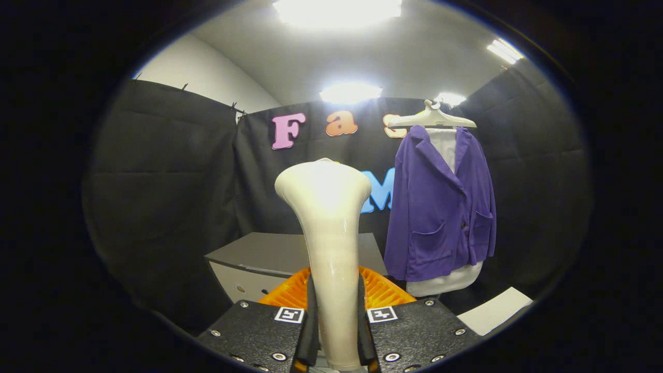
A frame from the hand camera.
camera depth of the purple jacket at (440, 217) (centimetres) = 48
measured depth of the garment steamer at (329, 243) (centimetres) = 12
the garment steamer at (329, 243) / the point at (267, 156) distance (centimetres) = 116
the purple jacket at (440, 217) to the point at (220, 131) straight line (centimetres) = 141
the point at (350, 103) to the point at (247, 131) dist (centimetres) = 84
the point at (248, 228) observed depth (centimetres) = 105
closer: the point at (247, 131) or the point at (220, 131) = point at (220, 131)
